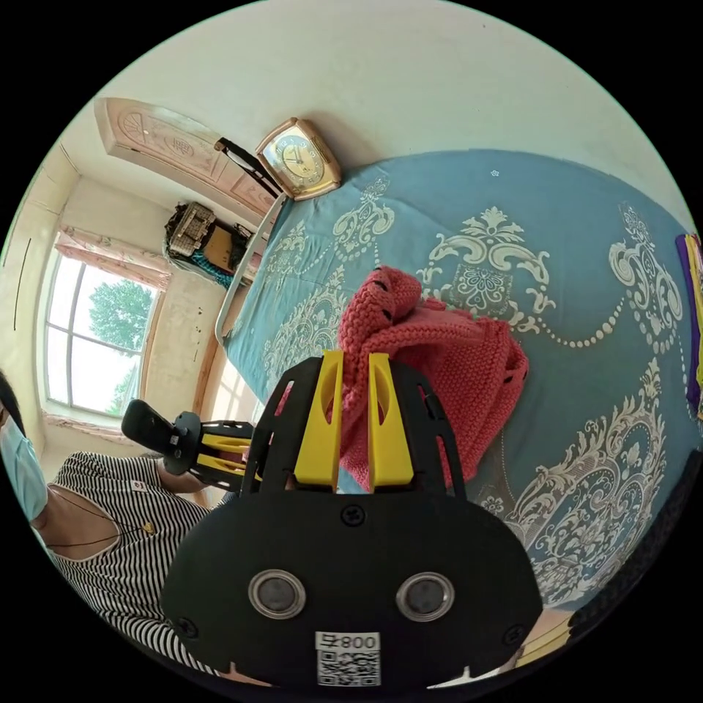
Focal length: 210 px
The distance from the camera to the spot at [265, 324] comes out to 74.9 cm.
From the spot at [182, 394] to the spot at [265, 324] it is 306.7 cm.
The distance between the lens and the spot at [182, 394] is 256.6 cm.
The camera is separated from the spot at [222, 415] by 220.0 cm.
